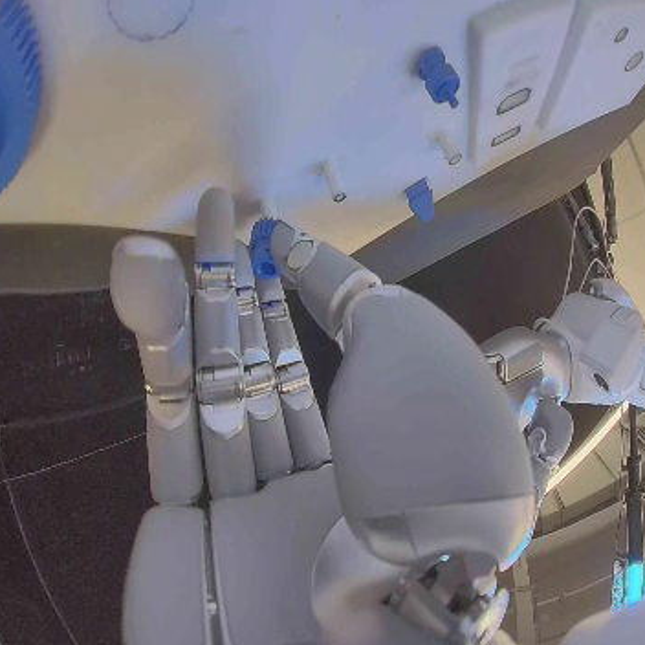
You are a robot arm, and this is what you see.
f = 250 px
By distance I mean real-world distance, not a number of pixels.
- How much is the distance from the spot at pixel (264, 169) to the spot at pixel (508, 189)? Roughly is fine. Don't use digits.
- thirty-four centimetres
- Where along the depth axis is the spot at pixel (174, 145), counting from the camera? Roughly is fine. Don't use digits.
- eight centimetres
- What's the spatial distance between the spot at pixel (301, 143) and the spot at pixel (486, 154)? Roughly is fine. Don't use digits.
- fifteen centimetres
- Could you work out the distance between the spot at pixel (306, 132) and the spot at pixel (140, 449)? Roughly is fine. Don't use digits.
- sixty-eight centimetres
